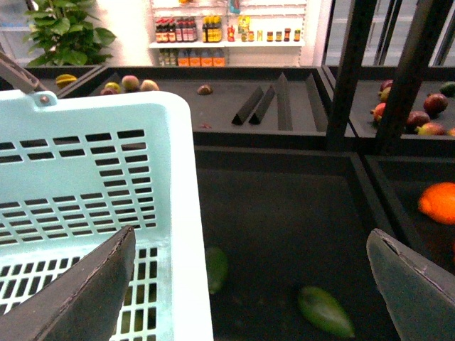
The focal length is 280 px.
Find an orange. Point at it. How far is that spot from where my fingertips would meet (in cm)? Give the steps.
Where the fingertips would meet: pixel (249, 237), depth ≈ 10.0 cm
Orange: pixel (441, 202), depth ≈ 64.7 cm
Ahead = object depth - fingertip depth = 64.7 - 10.0 = 54.7 cm
Right of the fingertips ≈ 48.5 cm
Down from the fingertips ≈ 4.3 cm
Straight-line distance = √(ahead² + right² + down²) = √(54.7² + 48.5² + 4.3²) = 73.2 cm
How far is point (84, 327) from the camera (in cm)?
7.2
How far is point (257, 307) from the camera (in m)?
0.47
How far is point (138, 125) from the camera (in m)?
0.27
